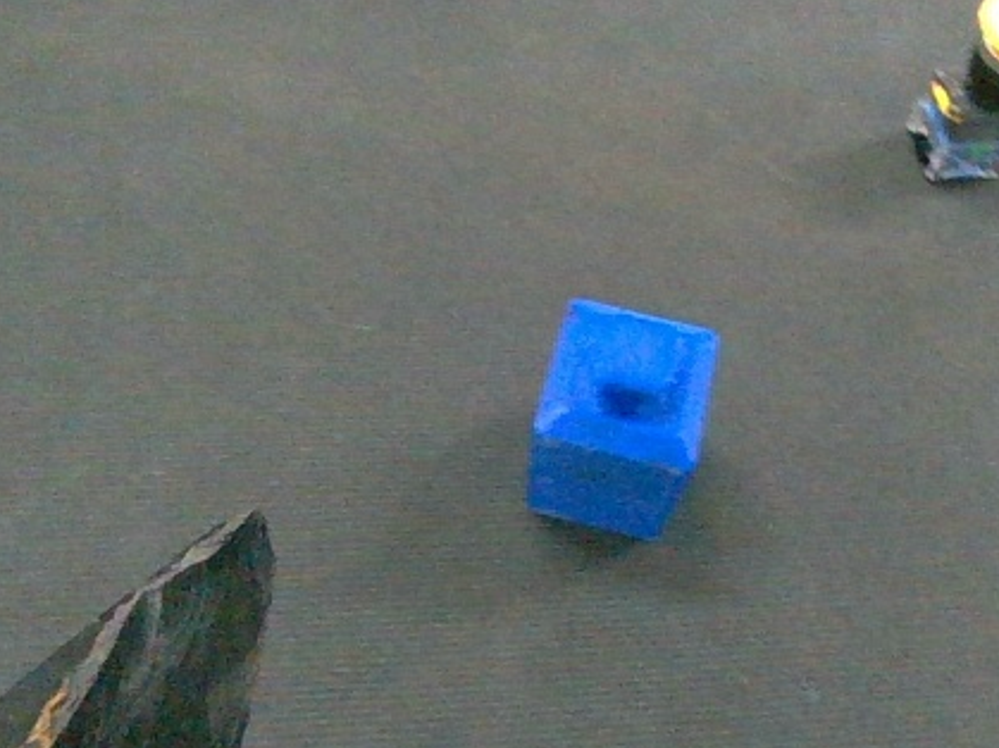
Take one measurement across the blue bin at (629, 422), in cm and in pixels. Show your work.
True size: about 4.6 cm
Edges: (539, 400), (699, 440)
Size in the image = sqrt((699 - 539)^2 + (440 - 400)^2) = 165 px
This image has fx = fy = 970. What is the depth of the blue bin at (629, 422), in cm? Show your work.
Distance from the camera = focal length * true size / size in the image = 970 * 4.6 / 165 = 27.0 cm
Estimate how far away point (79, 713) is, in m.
0.070
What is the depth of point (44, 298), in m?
0.359
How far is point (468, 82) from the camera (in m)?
0.432
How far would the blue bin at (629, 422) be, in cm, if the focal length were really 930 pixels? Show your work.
Distance from the camera = focal length * true size / size in the image = 930 * 4.6 / 165 = 25.9 cm
